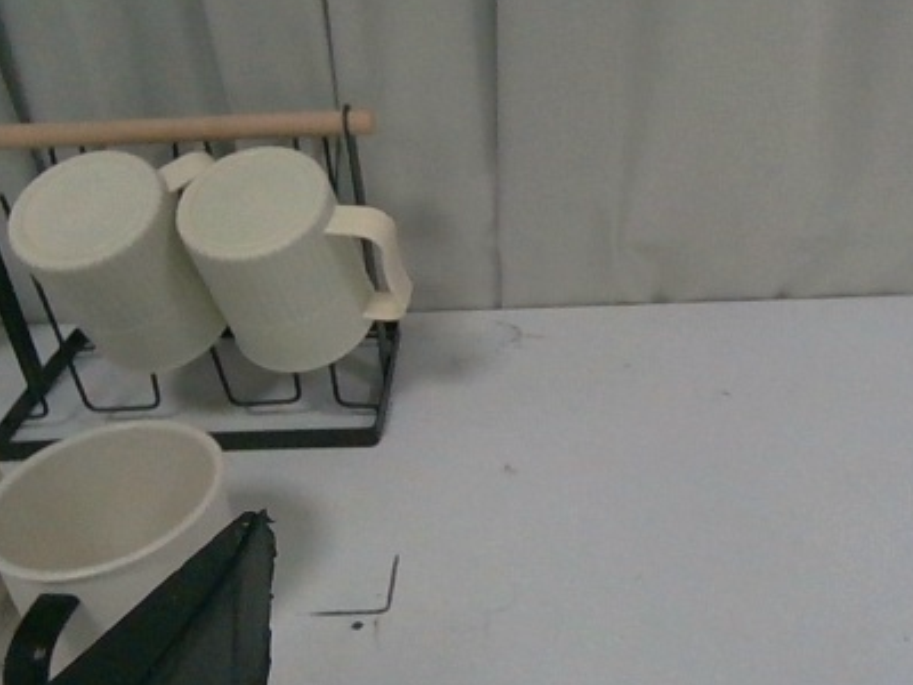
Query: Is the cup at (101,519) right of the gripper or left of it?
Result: left
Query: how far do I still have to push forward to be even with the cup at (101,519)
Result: 9.0 in
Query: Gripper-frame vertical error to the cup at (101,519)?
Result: down 8.5 in
